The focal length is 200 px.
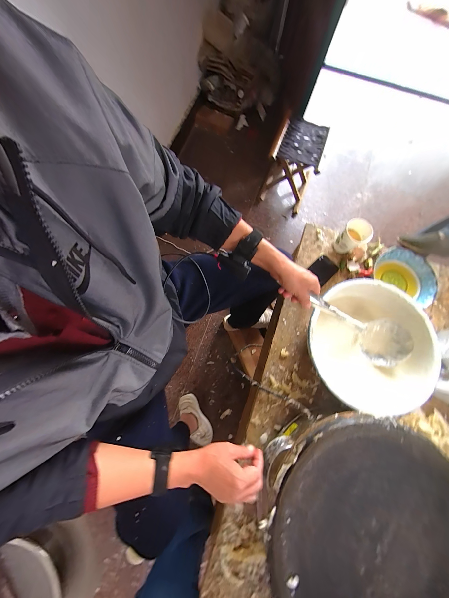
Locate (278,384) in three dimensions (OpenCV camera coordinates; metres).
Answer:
(0.135, 0.215, 0.517)

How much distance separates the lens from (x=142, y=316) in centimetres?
28.9

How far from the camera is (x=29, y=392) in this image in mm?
190

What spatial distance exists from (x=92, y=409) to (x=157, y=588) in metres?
0.487

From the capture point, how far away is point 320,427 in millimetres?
388

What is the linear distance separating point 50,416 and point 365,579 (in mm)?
515

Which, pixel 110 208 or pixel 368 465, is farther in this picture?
pixel 368 465

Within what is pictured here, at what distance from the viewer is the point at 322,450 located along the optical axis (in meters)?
0.360

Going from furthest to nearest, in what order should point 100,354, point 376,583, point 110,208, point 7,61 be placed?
point 376,583
point 100,354
point 110,208
point 7,61

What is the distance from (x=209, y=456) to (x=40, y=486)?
219 mm

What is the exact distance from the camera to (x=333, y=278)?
60.7cm

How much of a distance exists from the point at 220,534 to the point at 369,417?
400mm

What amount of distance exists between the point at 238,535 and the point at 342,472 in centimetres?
28.8

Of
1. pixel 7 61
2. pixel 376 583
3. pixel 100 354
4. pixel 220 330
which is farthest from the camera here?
pixel 220 330

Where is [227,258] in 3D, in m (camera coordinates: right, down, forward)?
(0.006, -0.080, 0.408)

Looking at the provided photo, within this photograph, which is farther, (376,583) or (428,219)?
(428,219)

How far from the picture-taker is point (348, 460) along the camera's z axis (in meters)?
0.356

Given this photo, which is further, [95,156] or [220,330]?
[220,330]

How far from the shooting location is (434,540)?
1.078ft

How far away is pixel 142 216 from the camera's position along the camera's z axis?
7.99 inches

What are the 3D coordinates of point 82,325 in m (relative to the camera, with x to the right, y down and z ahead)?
(-0.156, 0.029, 0.225)

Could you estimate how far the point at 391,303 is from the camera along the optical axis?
0.502m

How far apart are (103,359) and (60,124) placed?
0.248 m
